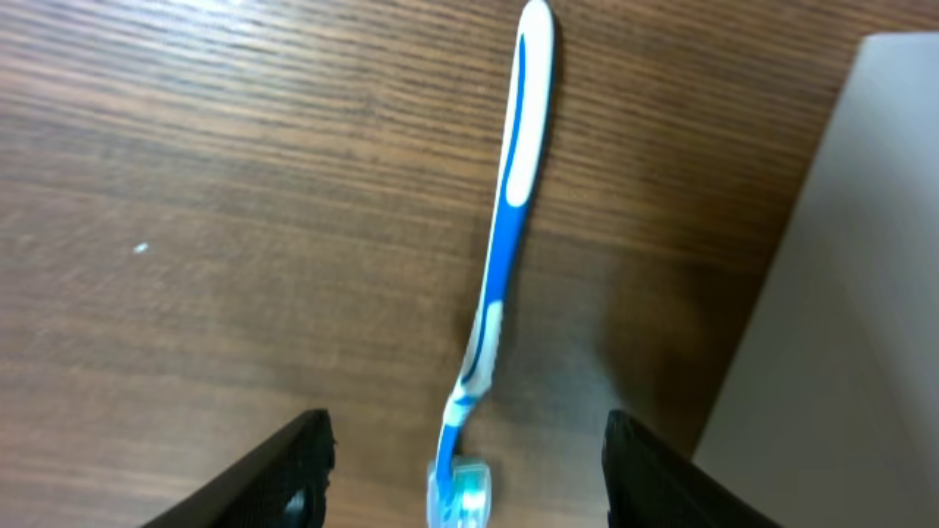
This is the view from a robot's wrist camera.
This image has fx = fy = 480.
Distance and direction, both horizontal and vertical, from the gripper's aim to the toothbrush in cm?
0.4 cm left and 8.1 cm down
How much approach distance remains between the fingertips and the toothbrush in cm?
Roughly 5.7 cm
